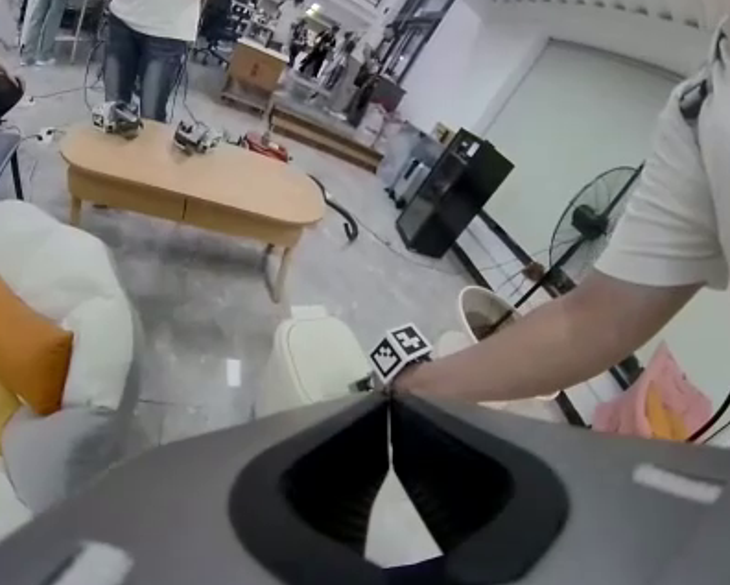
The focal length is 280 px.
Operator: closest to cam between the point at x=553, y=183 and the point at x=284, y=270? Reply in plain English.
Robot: Pretty sure it's the point at x=284, y=270.
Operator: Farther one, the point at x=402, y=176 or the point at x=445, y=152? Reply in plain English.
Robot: I think the point at x=402, y=176.
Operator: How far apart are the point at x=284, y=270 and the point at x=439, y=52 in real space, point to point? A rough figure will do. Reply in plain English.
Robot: It's about 460 cm.
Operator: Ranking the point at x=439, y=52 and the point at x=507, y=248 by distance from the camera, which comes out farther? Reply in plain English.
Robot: The point at x=439, y=52 is the farther one.
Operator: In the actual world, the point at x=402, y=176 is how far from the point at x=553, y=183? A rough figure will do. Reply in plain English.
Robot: 154 cm
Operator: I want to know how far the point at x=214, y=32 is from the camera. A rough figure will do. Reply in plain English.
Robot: I'd say 233 cm.
